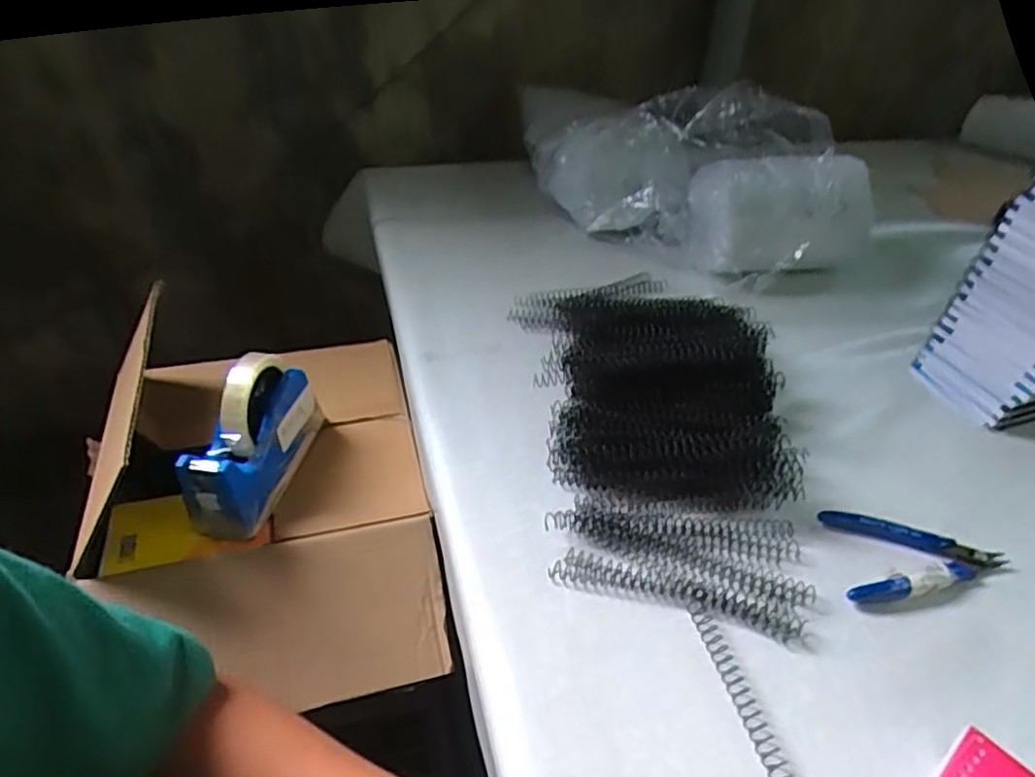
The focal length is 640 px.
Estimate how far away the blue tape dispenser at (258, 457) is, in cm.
59.4
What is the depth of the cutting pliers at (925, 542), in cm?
43.4
